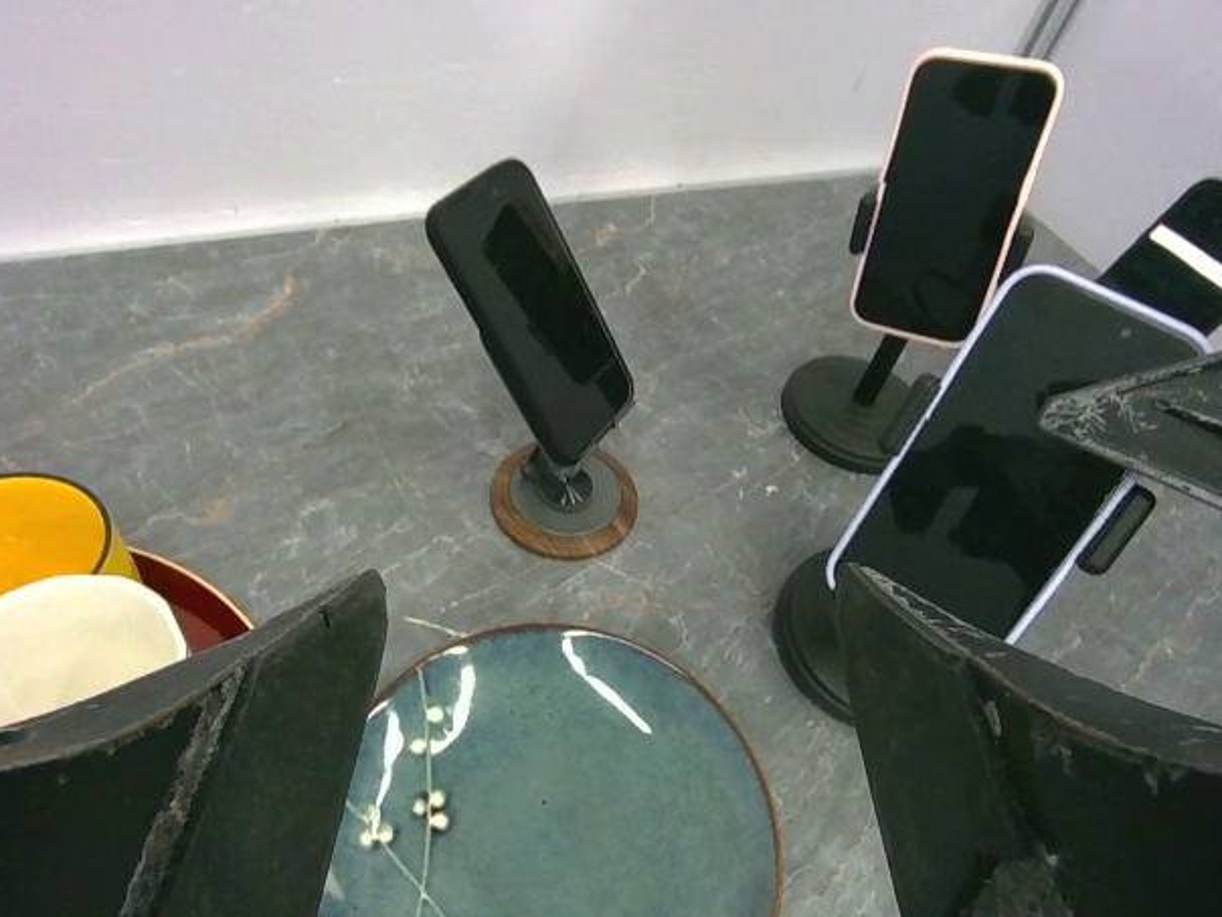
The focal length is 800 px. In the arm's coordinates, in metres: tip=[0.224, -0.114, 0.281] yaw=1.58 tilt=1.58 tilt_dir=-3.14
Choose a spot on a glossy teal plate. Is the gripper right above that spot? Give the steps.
Glossy teal plate: pixel (559, 808)
Going straight down, the gripper lands at: (524, 914)
Offset right in the picture: about 0.013 m
Offset up in the picture: about 0.047 m
Picture right, in the arm's axes = (cos(yaw), sin(yaw)) = (cos(1.58), sin(1.58)) = (-0.009, 1.000)
Picture up, in the arm's axes = (-sin(yaw), cos(yaw)) = (-1.000, -0.009)
Move = offset right * picture right + offset up * picture up = 0.013 * (-0.009, 1.000) + 0.047 * (-1.000, -0.009) = (-0.047, 0.013) m
New position = tip + move = (0.224, -0.114) + (-0.047, 0.013) = (0.177, -0.101) m
Length of the move = sqrt((-0.047)^2 + 0.013^2) = 0.049 m
Lined up (within 0.02 m)? 0.049 >= 0.02, so no
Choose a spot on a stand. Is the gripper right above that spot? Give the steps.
Stand: pixel (563, 515)
Going straight down, the gripper lands at: (524, 914)
Offset right in the picture: about 0.008 m
Offset up in the picture: about 0.222 m
Picture right, in the arm's axes = (cos(yaw), sin(yaw)) = (cos(1.58), sin(1.58)) = (-0.009, 1.000)
Picture up, in the arm's axes = (-sin(yaw), cos(yaw)) = (-1.000, -0.009)
Move = offset right * picture right + offset up * picture up = 0.008 * (-0.009, 1.000) + 0.222 * (-1.000, -0.009) = (-0.222, 0.006) m
New position = tip + move = (0.224, -0.114) + (-0.222, 0.006) = (0.002, -0.108) m
Length of the move = sqrt((-0.222)^2 + 0.006^2) = 0.222 m
Lined up (within 0.02 m)? 0.222 >= 0.02, so no
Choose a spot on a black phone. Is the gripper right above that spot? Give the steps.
Black phone: pixel (496, 237)
Going straight down, the gripper lands at: (524, 914)
Offset right in the picture: about -0.043 m
Offset up in the picture: about 0.263 m
Picture right, in the arm's axes = (cos(yaw), sin(yaw)) = (cos(1.58), sin(1.58)) = (-0.009, 1.000)
Picture up, in the arm's axes = (-sin(yaw), cos(yaw)) = (-1.000, -0.009)
Move = offset right * picture right + offset up * picture up = -0.043 * (-0.009, 1.000) + 0.263 * (-1.000, -0.009) = (-0.263, -0.045) m
New position = tip + move = (0.224, -0.114) + (-0.263, -0.045) = (-0.039, -0.159) m
Length of the move = sqrt((-0.263)^2 + (-0.045)^2) = 0.267 m
Lined up (within 0.02 m)? 0.267 >= 0.02, so no
